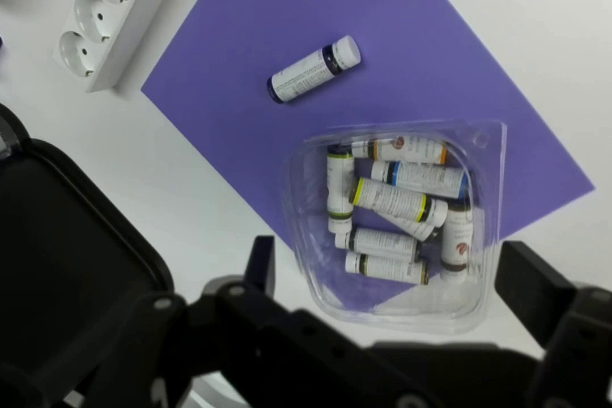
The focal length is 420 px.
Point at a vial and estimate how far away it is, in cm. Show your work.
Pixel: (338, 57)
Endpoints: (270, 95), (356, 46)
Apparent size = √((356 - 270)² + (95 - 46)²) = 99 px
True size ≈ 8.0 cm
Distance from the camera = focal length × true size / apparent size = 420 × 8.0 / 99 = 33.9 cm
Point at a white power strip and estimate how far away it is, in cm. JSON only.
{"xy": [106, 26], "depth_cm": 36.9}
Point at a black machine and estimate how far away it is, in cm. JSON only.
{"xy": [73, 321], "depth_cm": 44.2}
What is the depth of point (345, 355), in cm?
8.5
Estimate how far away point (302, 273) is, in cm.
44.6
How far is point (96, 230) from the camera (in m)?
0.510
